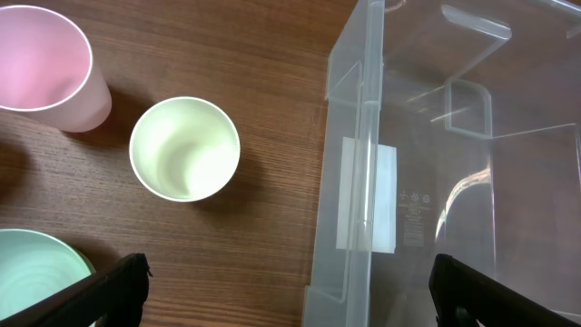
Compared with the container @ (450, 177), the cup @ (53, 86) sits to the left in the photo.
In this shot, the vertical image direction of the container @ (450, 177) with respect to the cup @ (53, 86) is down.
